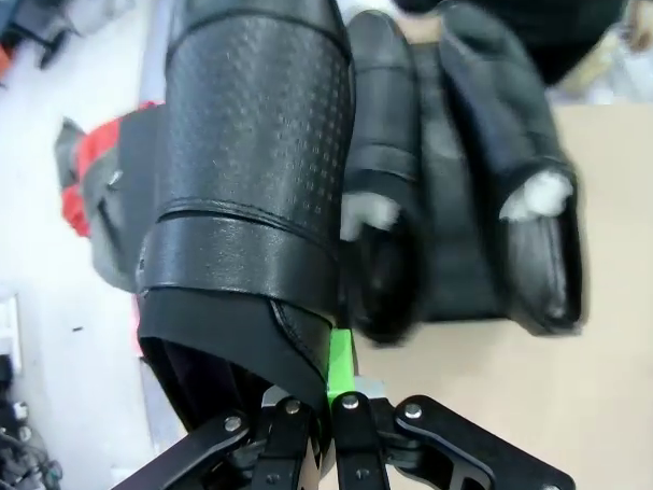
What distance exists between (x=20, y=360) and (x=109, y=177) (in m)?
2.033

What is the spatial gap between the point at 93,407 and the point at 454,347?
1.892 meters

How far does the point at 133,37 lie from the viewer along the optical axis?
1802 mm

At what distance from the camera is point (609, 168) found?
1.196ft

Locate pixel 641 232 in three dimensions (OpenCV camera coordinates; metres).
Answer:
(0.365, -0.016, 0.347)

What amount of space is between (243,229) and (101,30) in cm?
263.5

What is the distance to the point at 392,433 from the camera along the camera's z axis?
97 millimetres

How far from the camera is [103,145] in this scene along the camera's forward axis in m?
0.652

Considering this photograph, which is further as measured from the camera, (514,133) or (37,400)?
(37,400)

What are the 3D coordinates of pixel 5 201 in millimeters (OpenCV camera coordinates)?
(-2129, -292, 1958)

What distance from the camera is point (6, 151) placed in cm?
203.3

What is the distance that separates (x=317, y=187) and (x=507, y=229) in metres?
0.185

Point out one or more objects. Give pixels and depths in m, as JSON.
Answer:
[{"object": "black glossy shoe", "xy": [256, 167], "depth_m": 0.109}]

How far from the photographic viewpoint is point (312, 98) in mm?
119

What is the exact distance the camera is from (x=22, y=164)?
1.948 metres

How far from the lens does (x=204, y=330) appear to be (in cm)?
9.9

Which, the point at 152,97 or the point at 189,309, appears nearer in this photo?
the point at 189,309

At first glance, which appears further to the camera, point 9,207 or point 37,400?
point 9,207
